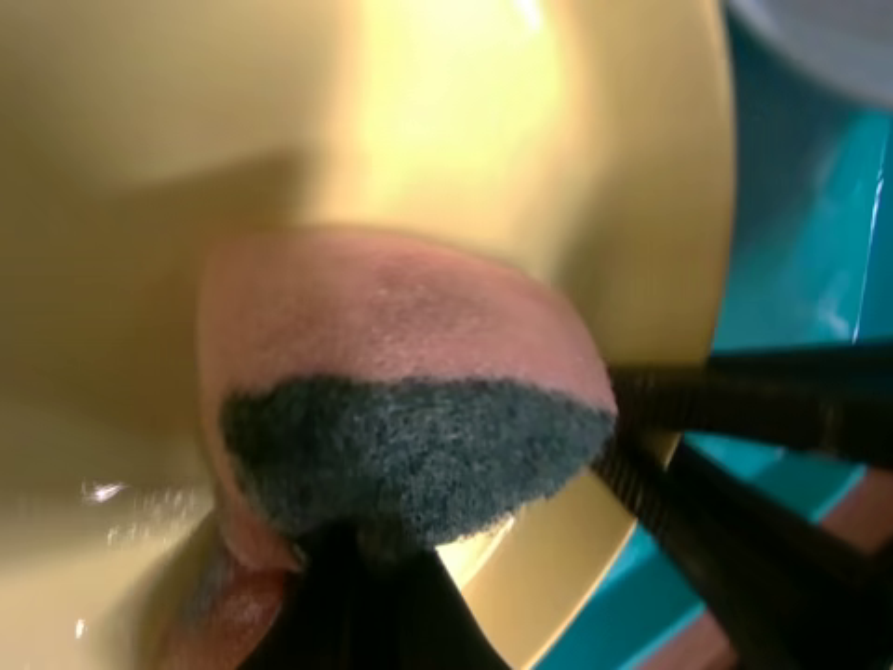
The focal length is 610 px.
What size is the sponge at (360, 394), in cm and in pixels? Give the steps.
Physical size ≈ 5.7 cm
Opposite edges: (201, 403), (606, 381)
Size in pixels = √((606 - 201)² + (403 - 381)²) = 406 px
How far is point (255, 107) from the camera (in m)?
0.08
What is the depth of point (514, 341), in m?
0.08
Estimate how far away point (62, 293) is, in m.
0.08
